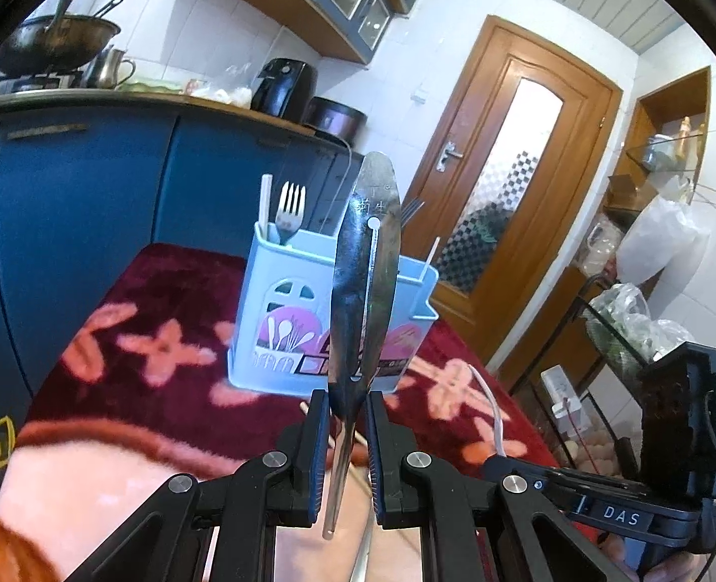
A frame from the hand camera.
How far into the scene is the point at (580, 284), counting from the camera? 1.140 m
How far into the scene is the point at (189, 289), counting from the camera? 0.361 m
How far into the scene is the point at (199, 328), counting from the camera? 0.309 m
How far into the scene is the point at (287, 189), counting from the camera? 0.271 m
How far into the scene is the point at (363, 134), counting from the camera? 1.568 m
